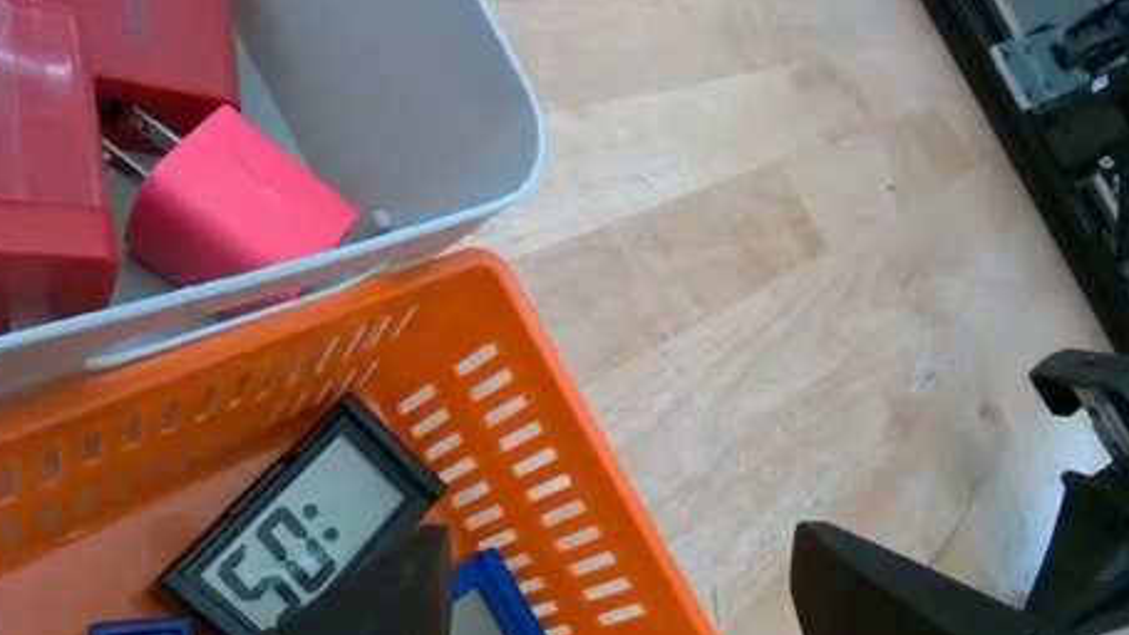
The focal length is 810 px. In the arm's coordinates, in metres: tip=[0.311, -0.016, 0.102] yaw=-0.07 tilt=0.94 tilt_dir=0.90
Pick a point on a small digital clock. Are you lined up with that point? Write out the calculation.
Small digital clock: pixel (296, 546)
Where the gripper would land if lowered straight down: (302, 629)
Error right in the image ≈ -0.008 m
Error up in the image ≈ 0.016 m
Image right, in the arm's axes = (cos(yaw), sin(yaw)) = (cos(-0.07), sin(-0.07)) = (0.998, -0.070)
Image up, in the arm's axes = (-sin(yaw), cos(yaw)) = (0.070, 0.998)
Move = error right × image right + error up × image up = -0.008 × (0.998, -0.070) + 0.016 × (0.070, 0.998) = (-0.007, 0.017) m
Target = tip + move = (0.311, -0.016) + (-0.007, 0.017) = (0.304, 0.001) m
Length of the move = √((-0.007)² + 0.017²) = 0.018 m
Lined up (within 0.02 m)? 0.018 < 0.02, so yes
